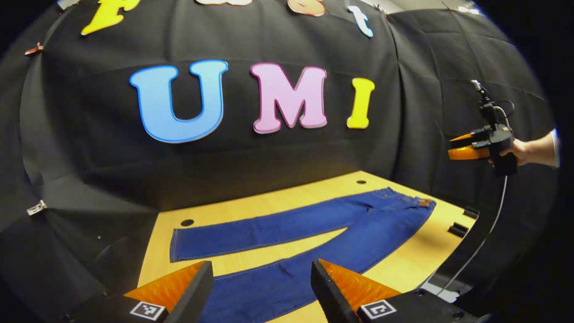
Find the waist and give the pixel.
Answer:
[417, 202]

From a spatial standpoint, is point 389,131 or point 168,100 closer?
point 168,100

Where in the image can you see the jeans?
(296,223)

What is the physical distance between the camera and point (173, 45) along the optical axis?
548 mm

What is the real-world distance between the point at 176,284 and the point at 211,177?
76.4 centimetres

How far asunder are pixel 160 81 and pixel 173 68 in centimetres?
7.3

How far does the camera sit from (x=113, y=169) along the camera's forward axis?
1.880 ft

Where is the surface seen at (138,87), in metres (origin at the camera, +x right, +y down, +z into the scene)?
(-0.521, -0.322, 0.523)

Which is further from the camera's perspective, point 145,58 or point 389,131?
point 389,131

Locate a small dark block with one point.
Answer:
(458, 230)

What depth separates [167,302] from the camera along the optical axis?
0.062m

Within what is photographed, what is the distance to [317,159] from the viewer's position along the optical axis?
1.049 m

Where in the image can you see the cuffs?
[181,243]

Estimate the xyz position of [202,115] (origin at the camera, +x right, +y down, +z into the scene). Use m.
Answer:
(-0.307, -0.201, 0.673)

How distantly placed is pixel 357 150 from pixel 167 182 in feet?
3.455

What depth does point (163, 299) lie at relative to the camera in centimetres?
6.4

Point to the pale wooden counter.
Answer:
[392,269]

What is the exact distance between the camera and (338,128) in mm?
1054

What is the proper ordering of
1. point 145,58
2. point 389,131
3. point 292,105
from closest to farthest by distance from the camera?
point 145,58 → point 292,105 → point 389,131

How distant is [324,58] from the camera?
0.889 metres

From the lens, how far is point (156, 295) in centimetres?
6.5

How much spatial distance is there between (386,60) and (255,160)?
120.9cm
